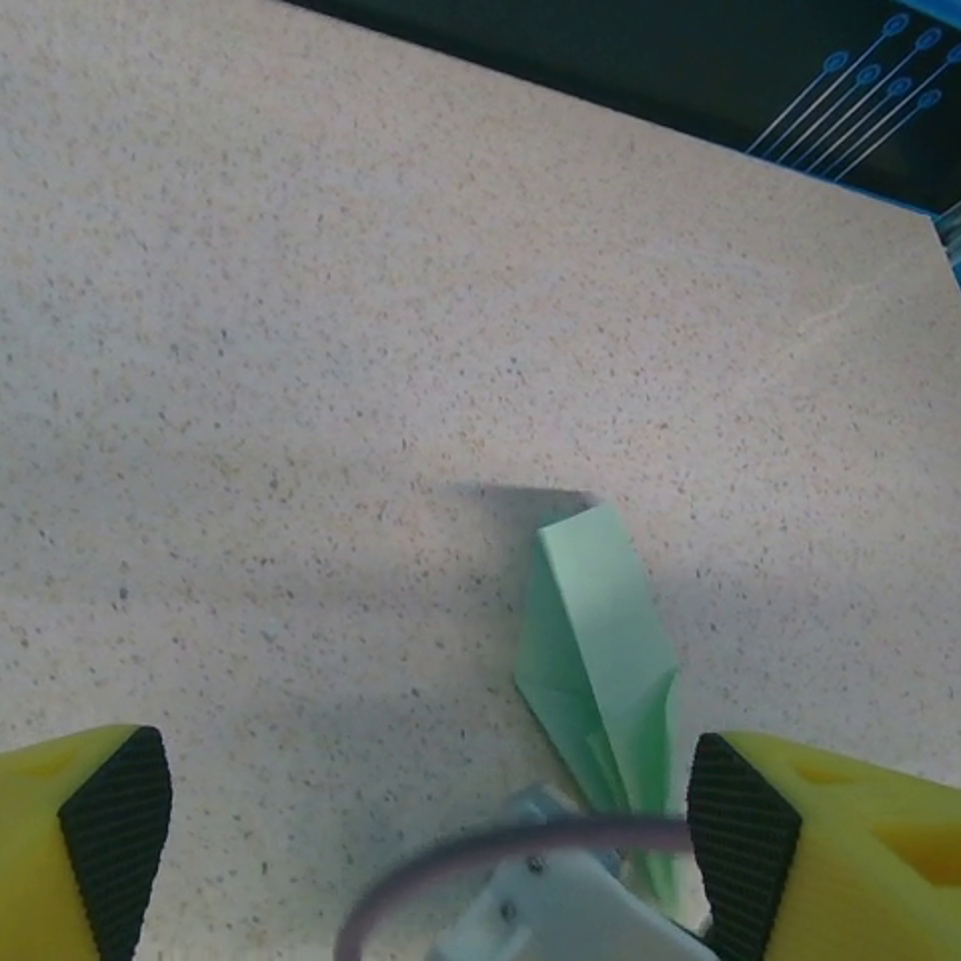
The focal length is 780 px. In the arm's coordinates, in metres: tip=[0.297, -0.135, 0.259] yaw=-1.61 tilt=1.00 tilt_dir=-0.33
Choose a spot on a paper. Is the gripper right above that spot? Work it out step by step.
Paper: pixel (593, 659)
Going straight down, the gripper lands at: (165, 832)
Gap right in the picture: about 0.180 m
Gap up in the picture: about 0.079 m
Picture right, in the arm's axes = (cos(yaw), sin(yaw)) = (cos(-1.61), sin(-1.61)) = (-0.039, -0.999)
Picture up, in the arm's axes = (-sin(yaw), cos(yaw)) = (0.999, -0.039)
Move = gap right * picture right + gap up * picture up = 0.180 * (-0.039, -0.999) + 0.079 * (0.999, -0.039) = (0.072, -0.183) m
Goal = tip + move = (0.297, -0.135) + (0.072, -0.183) = (0.369, -0.318) m
Length of the move = sqrt(0.072^2 + (-0.183)^2) = 0.197 m
Lined up (within 0.02 m)? 0.197 >= 0.02, so no
